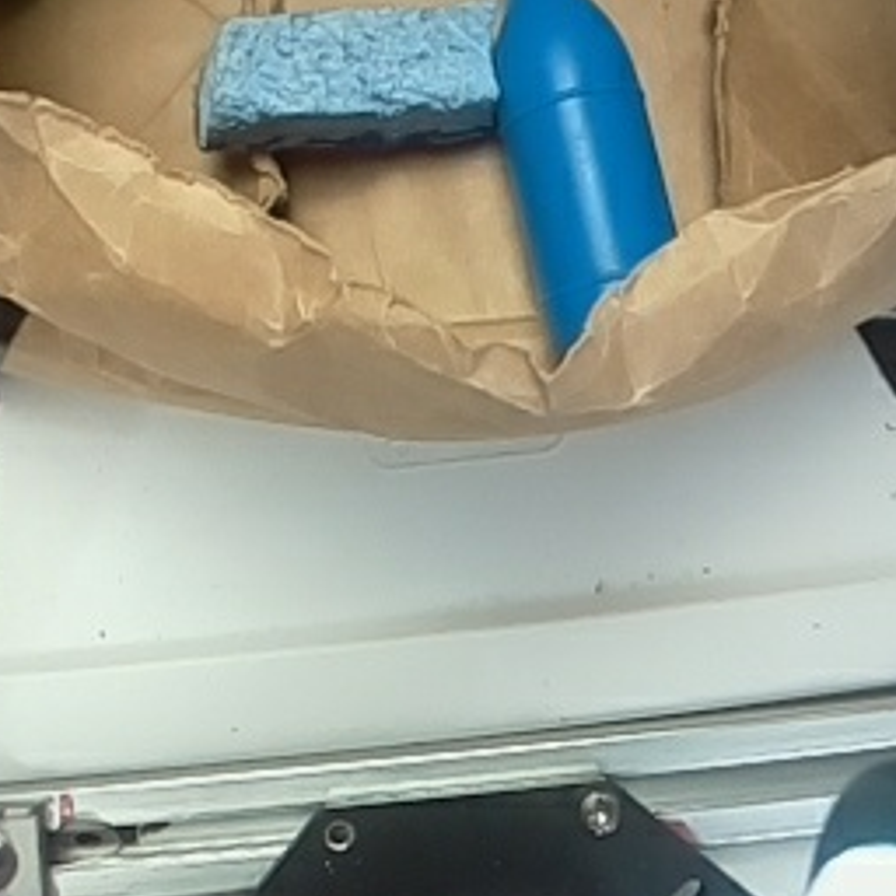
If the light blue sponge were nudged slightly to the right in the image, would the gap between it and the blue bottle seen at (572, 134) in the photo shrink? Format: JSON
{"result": "yes"}

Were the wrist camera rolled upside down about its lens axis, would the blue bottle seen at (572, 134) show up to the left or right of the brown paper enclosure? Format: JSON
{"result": "left"}

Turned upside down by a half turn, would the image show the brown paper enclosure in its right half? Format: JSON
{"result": "yes"}

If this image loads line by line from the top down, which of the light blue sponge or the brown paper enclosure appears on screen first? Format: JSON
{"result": "the light blue sponge"}

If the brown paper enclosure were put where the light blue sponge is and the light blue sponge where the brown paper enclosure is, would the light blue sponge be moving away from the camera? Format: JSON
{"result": "no"}

